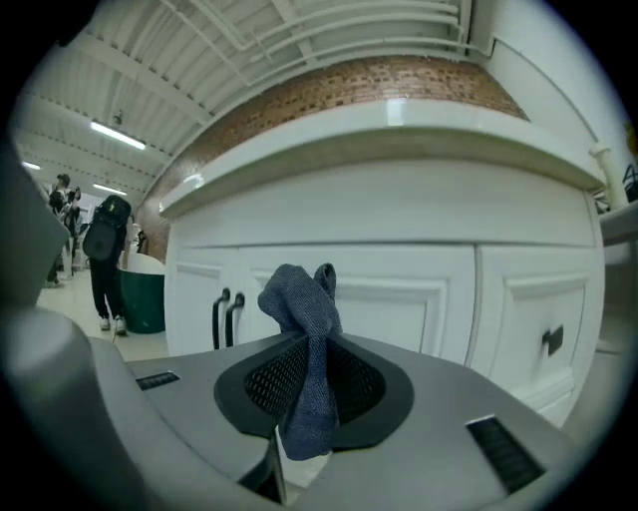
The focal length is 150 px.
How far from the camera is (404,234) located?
0.430 ft

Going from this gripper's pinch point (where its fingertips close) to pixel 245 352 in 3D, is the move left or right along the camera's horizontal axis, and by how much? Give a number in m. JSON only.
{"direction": "left", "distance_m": 0.031}

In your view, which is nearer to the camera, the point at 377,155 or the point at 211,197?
the point at 377,155

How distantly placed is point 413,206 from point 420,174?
0.125ft

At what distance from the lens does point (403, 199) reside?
0.133 metres

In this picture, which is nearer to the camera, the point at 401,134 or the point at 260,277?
the point at 401,134

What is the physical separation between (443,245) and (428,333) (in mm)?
84

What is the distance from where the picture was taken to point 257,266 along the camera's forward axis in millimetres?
191

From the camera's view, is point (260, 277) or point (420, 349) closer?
point (420, 349)

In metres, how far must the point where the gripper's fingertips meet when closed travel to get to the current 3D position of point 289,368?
0.036

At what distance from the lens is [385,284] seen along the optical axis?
0.438 ft

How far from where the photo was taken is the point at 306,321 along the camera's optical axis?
0.098m

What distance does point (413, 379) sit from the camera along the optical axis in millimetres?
45

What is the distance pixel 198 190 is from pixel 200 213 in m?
0.063

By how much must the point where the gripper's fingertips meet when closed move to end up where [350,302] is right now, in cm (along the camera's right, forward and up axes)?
(3.9, 3.8, 0.4)

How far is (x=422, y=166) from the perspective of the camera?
127mm

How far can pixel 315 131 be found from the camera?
134mm

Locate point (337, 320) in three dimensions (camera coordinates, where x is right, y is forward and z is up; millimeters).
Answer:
(14, 106, -49)

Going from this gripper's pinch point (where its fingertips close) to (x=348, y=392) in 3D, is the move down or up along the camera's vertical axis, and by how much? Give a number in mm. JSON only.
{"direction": "down", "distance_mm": 28}

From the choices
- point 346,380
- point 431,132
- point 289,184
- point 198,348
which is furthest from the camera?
point 198,348

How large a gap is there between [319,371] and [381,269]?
0.329 feet

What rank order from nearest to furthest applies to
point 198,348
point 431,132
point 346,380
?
point 346,380 < point 431,132 < point 198,348

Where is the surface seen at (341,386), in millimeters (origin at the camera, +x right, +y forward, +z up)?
(14, 76, -83)

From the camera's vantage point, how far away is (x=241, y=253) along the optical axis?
20.6 cm

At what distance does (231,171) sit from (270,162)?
65 millimetres

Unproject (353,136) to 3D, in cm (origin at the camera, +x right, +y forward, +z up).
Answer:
(3.6, 12.9, 12.1)

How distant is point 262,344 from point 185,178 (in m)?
0.367
